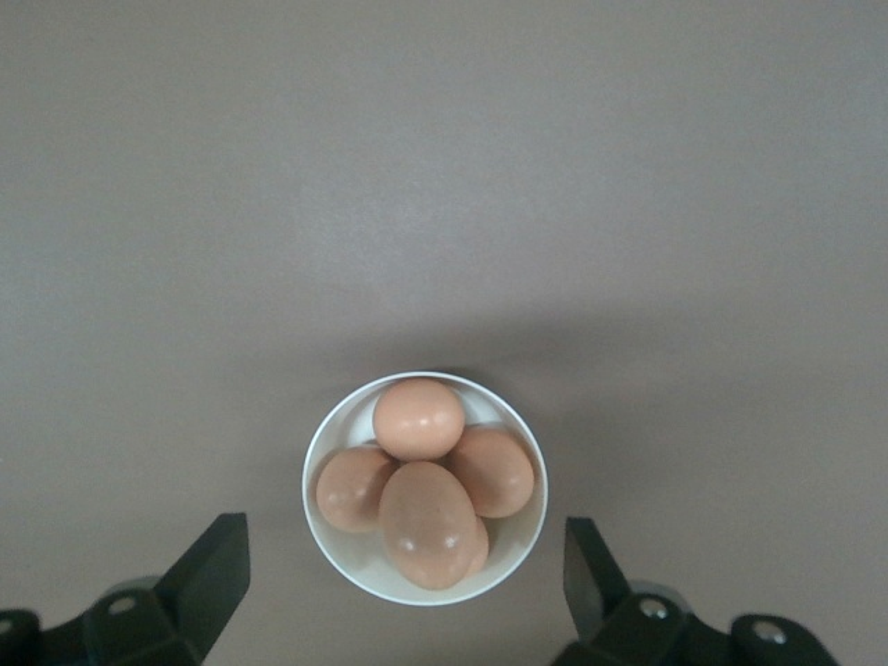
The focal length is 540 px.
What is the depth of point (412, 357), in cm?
29.6
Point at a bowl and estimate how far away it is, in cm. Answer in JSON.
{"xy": [322, 533], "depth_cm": 26.6}
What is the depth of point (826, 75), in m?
0.275
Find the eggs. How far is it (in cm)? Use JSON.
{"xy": [419, 416], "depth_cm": 25.4}
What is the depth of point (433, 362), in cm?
29.6
